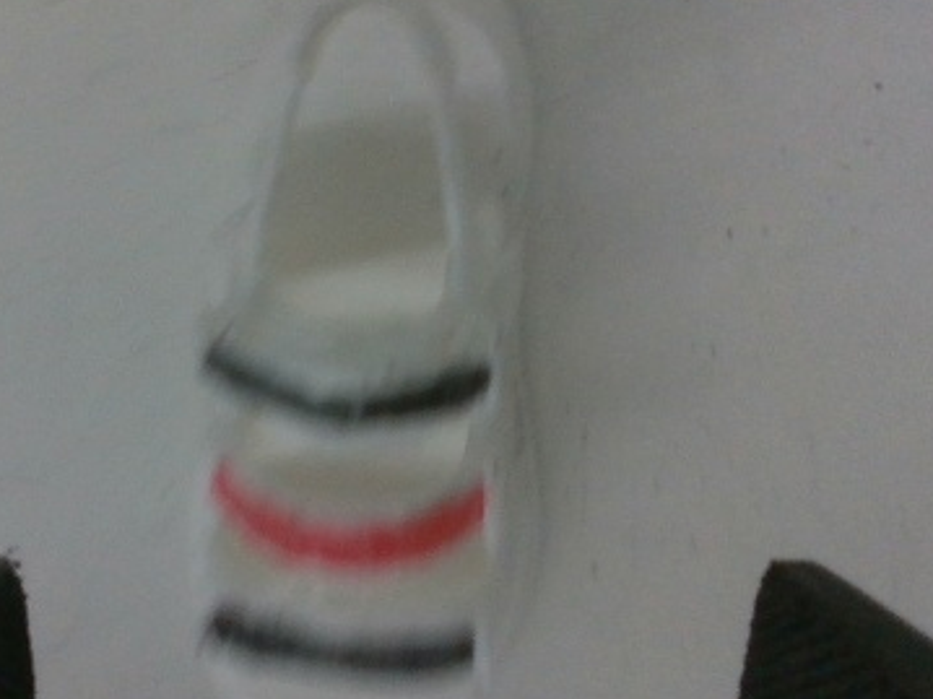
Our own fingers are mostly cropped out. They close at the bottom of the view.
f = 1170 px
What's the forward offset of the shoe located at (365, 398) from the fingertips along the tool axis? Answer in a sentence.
Only counting the approach direction, the shoe located at (365, 398) is forward of the fingertip plane by 6.5 centimeters.
